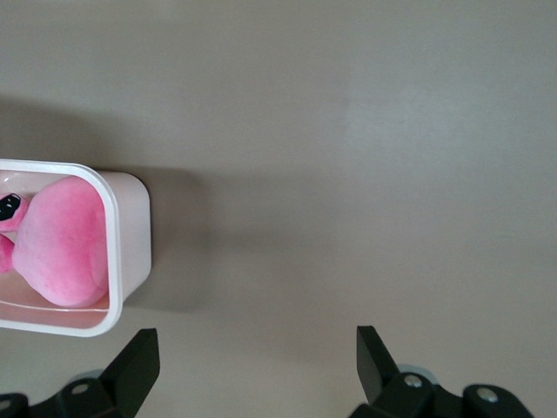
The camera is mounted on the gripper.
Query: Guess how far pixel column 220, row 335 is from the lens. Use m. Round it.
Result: 0.59 m.
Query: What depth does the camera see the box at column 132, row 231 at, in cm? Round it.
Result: 48 cm.
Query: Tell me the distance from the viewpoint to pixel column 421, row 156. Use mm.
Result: 488 mm.
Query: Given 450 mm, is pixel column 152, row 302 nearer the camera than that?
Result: Nope.
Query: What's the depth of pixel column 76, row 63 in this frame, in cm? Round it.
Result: 53 cm.
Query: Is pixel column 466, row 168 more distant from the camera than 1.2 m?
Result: Nope.
